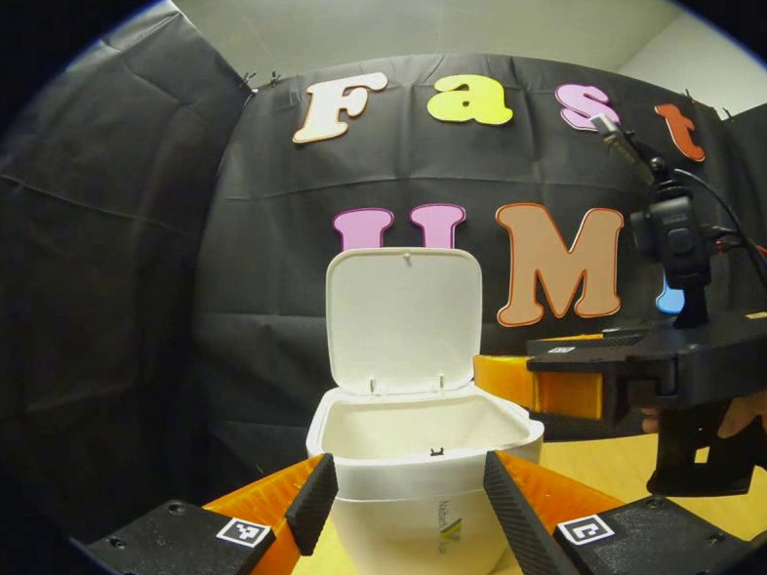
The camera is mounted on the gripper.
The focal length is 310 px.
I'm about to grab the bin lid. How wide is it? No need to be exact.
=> I'd put it at 187 mm.
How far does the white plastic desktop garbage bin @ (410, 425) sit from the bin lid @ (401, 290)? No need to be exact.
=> Estimated: 196 mm.
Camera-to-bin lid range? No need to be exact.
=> It's 359 mm away.
